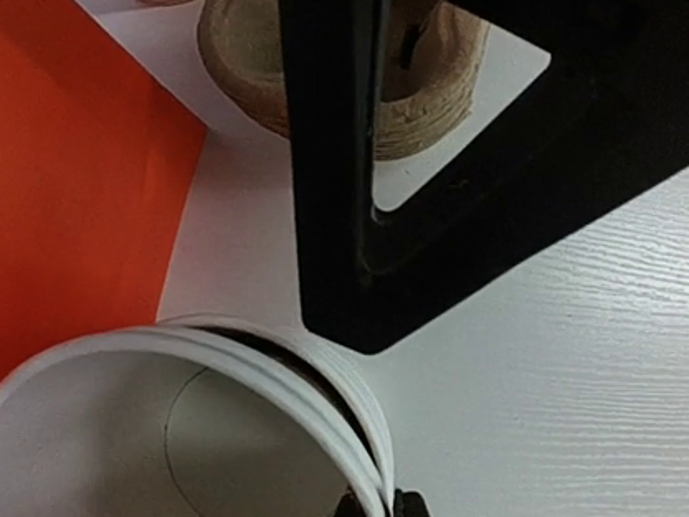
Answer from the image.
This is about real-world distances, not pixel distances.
how far point (567, 271) from point (251, 299) approx 0.151 metres
what is distance of point (213, 65) to the camera Estimated at 0.194 metres.
Give me the range from the camera to point (499, 332). 0.252 metres from the camera.
Is it more than 0.2 metres from the camera to point (567, 271)? Yes
So how far away from us is point (595, 157) in this picture? Maybe 0.065 metres.
